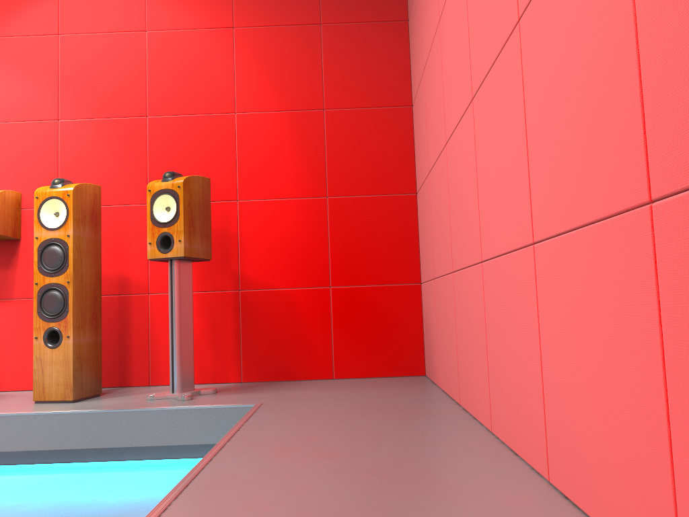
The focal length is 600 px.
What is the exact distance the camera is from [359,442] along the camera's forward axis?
1.69 metres

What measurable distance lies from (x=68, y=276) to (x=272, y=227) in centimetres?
107

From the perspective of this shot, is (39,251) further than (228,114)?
No

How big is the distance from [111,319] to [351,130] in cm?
169

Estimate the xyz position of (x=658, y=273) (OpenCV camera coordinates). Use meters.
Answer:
(0.41, 0.02, 0.77)

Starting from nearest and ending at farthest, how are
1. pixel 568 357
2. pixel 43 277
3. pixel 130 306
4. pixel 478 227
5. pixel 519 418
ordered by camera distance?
pixel 568 357
pixel 519 418
pixel 478 227
pixel 43 277
pixel 130 306

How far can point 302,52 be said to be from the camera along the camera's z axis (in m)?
3.39

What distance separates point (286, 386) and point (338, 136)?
1394mm

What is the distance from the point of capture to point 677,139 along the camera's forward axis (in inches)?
28.2

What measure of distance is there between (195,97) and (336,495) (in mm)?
2694

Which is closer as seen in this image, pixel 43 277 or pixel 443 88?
pixel 443 88

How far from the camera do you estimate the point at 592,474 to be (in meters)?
1.01

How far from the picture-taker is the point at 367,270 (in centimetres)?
328

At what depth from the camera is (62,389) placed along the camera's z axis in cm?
271

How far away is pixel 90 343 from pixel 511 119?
2.28 meters

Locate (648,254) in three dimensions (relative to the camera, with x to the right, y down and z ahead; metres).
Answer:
(0.40, -0.01, 0.79)

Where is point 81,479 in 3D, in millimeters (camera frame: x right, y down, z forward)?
(-1035, 868, 2344)

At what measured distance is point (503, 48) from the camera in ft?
4.79

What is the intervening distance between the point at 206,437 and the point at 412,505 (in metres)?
1.50

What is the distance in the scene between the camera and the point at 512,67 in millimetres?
1389

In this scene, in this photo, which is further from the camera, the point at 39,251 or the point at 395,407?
the point at 39,251

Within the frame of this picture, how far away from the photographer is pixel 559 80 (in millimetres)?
1093

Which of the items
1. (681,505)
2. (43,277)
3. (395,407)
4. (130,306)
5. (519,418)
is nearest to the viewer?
(681,505)
